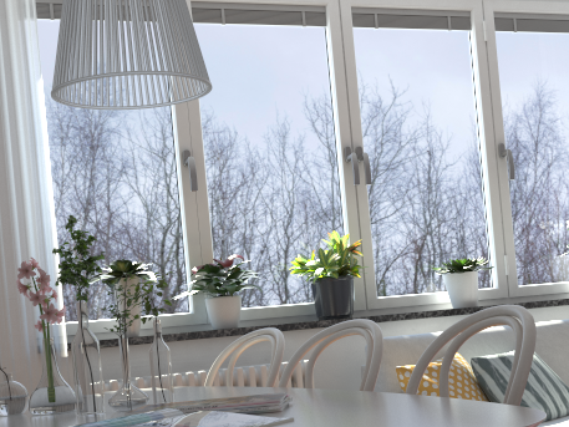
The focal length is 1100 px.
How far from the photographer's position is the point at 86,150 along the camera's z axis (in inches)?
185

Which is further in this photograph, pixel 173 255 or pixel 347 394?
pixel 173 255

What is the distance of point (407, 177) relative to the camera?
5.21 meters

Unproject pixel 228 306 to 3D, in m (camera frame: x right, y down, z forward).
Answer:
(-0.23, 0.39, 4.56)

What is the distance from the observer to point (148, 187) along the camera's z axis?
476 cm

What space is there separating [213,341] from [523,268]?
1.72m

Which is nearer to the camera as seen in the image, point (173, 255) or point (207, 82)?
point (207, 82)

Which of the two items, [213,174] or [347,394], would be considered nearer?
[347,394]

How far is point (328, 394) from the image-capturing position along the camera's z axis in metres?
2.22

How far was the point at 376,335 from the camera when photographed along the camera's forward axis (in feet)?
8.02

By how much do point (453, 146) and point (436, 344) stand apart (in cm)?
330

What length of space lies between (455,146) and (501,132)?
0.25m

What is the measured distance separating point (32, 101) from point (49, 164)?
0.25 m

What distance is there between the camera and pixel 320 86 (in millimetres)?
5106

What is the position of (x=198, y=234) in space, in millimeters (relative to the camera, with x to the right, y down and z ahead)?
(-366, 93, 4770)

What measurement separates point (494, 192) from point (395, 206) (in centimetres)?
52

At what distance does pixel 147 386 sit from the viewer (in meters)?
4.20

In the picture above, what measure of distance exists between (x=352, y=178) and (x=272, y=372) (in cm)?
222

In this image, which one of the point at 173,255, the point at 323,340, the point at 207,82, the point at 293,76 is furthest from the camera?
the point at 293,76

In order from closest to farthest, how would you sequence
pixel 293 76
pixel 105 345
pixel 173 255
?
pixel 105 345 < pixel 173 255 < pixel 293 76

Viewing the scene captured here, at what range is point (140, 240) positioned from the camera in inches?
186

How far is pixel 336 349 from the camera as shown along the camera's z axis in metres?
4.69

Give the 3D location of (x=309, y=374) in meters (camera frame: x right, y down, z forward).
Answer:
(0.06, 0.39, 2.65)
